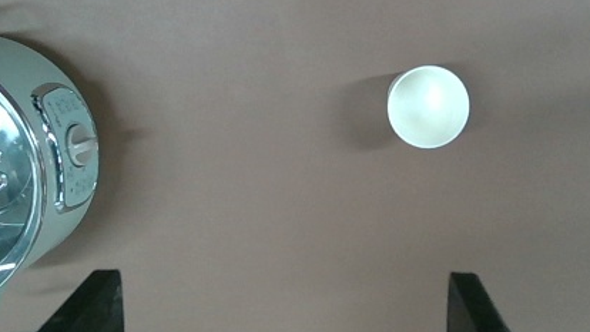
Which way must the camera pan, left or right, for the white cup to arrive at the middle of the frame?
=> right
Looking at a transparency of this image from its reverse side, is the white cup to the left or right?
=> left
